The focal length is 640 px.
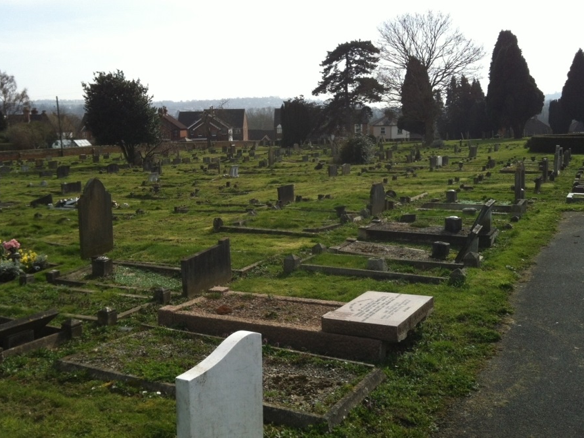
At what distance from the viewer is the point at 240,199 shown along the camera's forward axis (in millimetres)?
22744

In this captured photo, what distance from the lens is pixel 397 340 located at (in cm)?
677

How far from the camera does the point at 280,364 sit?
6.71 m

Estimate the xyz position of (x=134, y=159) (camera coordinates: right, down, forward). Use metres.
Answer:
(-10.55, -4.00, 42.52)

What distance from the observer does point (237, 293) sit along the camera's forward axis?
925cm

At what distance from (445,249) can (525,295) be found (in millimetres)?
2343

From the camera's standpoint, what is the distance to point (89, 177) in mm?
32961

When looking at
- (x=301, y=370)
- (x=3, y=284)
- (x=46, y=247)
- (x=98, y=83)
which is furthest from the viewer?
(x=98, y=83)

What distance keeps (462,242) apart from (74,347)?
8.20 m

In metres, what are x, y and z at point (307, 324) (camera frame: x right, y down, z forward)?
(0.18, 1.27, 7.66)

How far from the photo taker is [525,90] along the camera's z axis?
61.7 m

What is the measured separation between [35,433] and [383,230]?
380 inches

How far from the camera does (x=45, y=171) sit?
34549 millimetres

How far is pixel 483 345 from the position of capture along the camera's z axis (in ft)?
24.0

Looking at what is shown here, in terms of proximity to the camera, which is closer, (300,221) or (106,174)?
(300,221)

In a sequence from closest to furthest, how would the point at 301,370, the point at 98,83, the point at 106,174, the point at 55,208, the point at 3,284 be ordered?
the point at 301,370 < the point at 3,284 < the point at 55,208 < the point at 106,174 < the point at 98,83

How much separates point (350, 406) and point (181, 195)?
19.5 m

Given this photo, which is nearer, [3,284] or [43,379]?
[43,379]

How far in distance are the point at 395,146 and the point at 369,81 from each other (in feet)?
29.0

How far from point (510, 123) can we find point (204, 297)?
60493 mm

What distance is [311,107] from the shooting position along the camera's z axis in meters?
68.1

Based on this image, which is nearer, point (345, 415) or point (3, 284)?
point (345, 415)

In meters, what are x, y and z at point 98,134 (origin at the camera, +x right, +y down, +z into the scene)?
(-12.88, -5.61, 42.37)
